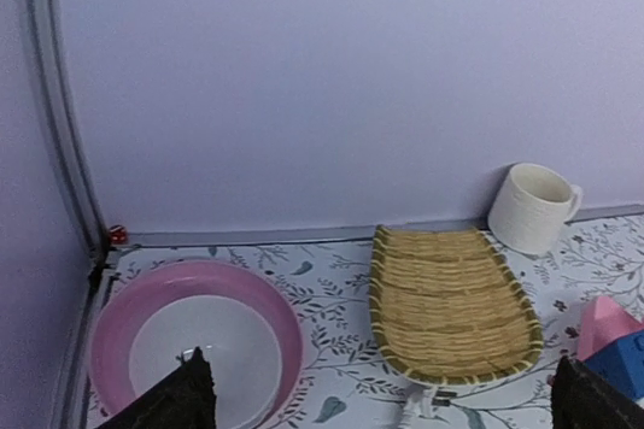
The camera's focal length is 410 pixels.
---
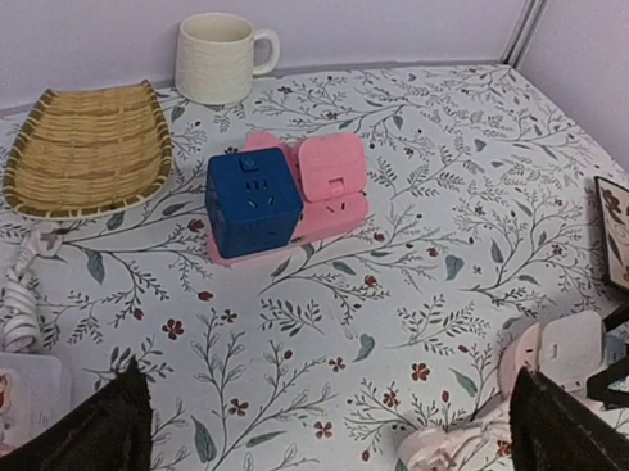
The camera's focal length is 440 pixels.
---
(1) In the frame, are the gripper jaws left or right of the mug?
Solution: right
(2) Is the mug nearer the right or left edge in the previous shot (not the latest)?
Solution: right
